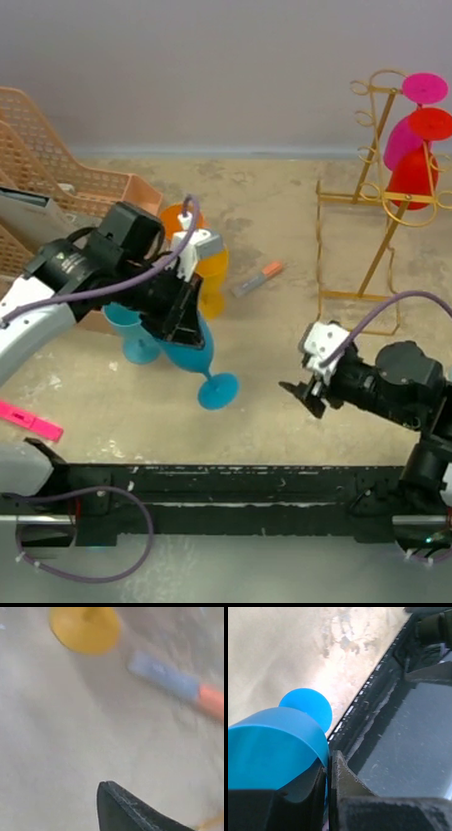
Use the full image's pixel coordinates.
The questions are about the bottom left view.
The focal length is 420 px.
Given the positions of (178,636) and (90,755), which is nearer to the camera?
(90,755)

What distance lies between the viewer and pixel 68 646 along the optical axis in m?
0.418

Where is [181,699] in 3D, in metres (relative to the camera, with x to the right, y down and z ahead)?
(0.066, -0.018, 0.450)

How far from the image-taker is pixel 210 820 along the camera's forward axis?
1.352ft

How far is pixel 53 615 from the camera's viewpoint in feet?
1.389

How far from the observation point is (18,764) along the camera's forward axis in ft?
1.157

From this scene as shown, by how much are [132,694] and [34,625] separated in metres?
0.117

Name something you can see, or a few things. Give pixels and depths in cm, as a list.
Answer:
- orange-tipped marker (182, 688): 43.9 cm

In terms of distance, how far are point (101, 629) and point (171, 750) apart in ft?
0.453

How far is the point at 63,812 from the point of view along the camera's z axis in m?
0.354

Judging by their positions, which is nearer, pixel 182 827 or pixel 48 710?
pixel 182 827

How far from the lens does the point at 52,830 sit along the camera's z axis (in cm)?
34.5

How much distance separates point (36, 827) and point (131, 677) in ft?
0.589

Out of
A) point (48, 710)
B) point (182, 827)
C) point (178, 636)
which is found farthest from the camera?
point (178, 636)

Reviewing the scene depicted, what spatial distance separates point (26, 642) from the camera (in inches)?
15.80

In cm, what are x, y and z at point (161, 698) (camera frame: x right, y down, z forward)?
(4.5, -2.0, 44.1)

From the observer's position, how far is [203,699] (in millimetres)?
442
